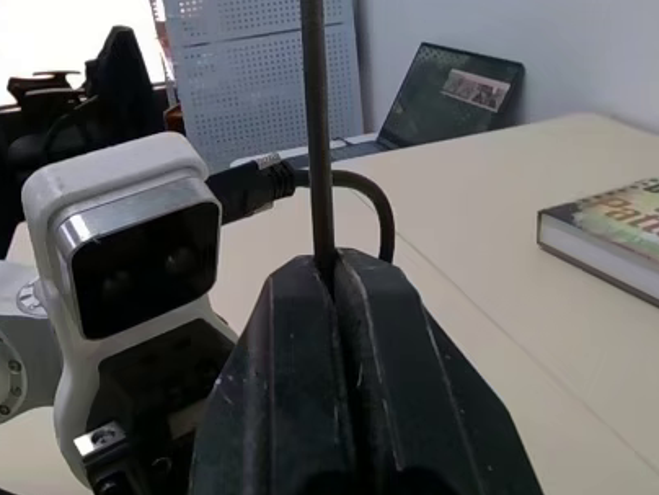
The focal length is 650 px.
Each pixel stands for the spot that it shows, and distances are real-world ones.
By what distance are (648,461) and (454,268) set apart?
0.812 ft

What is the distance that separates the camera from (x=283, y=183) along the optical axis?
8.34 inches

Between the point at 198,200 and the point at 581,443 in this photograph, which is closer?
the point at 198,200

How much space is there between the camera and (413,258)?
614mm

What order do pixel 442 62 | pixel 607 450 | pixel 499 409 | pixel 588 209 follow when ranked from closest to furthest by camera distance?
pixel 499 409
pixel 607 450
pixel 588 209
pixel 442 62

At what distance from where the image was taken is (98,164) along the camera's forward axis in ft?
0.567

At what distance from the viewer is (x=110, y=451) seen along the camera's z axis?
17.3cm

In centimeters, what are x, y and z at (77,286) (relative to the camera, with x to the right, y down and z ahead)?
(-6.5, 1.0, 16.1)

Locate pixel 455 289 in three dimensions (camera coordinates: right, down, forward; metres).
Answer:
(0.106, 0.035, 0.559)

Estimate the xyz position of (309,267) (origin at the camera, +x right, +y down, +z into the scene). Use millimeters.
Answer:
(-3, 3, 90)

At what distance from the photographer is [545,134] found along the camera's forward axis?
0.912 metres

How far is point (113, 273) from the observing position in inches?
6.55

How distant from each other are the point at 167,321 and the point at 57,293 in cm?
3.2

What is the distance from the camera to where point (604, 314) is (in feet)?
1.675

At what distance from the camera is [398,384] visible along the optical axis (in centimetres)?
6.7

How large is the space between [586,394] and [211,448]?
1.338ft

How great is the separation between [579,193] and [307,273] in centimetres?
69.6

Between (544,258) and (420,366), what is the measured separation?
559 mm

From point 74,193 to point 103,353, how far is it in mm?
49

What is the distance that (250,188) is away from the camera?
0.674ft

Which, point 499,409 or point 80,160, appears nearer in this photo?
point 499,409

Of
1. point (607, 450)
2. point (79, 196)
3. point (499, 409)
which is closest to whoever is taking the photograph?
point (499, 409)

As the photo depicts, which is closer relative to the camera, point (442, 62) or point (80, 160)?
point (80, 160)
